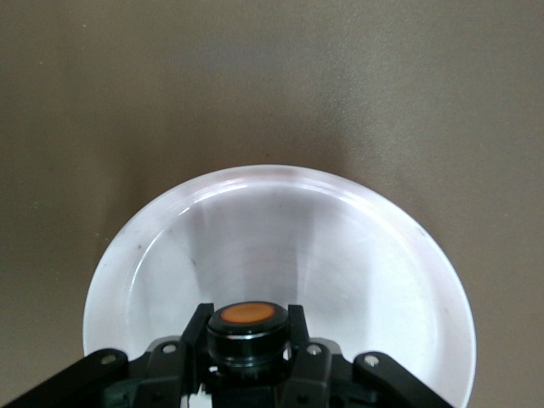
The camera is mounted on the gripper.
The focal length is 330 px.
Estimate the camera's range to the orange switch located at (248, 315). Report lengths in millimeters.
146 millimeters
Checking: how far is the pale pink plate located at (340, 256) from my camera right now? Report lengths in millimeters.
157 millimeters
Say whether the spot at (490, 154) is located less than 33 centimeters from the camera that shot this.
yes
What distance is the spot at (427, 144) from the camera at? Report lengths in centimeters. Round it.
15 centimeters
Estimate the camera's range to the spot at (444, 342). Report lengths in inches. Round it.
6 inches
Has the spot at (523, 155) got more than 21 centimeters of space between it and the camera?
no
